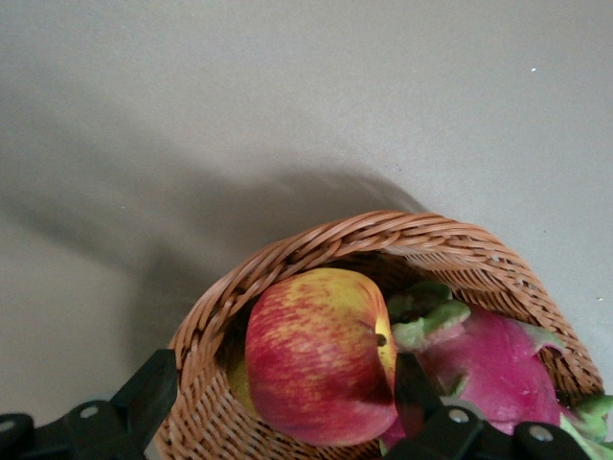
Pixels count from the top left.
Q: please estimate depth for the spot at (x=17, y=306)
(Unit: cm)
A: The depth is 22.3 centimeters.
Q: In this image, which is closer: the spot at (x=528, y=186) or the spot at (x=552, y=40)?
A: The spot at (x=552, y=40) sits closer.
Q: The spot at (x=279, y=396) nearer to the lens than the spot at (x=317, y=201)? Answer yes or no.
A: yes
Q: Tell me if the spot at (x=472, y=430) is farther away than the spot at (x=484, y=312). Answer yes or no.
A: no
Q: Quick check: how far is the spot at (x=17, y=306) from the spot at (x=317, y=201)? (Unit: cm)
A: Somewhere around 19.3 centimeters.
